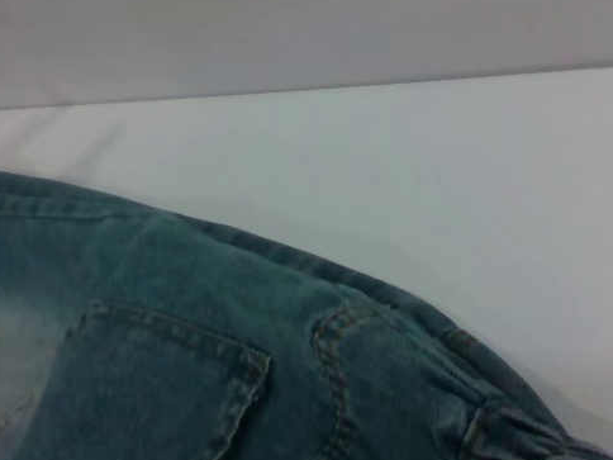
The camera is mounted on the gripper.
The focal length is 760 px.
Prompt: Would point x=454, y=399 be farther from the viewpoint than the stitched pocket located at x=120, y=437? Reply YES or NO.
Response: NO.

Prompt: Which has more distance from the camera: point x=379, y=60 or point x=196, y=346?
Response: Point x=379, y=60.

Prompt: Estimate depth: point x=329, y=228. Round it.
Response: About 36 cm.

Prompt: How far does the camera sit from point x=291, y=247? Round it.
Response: About 36 cm.

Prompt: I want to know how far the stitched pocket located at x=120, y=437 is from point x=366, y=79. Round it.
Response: About 22 cm.

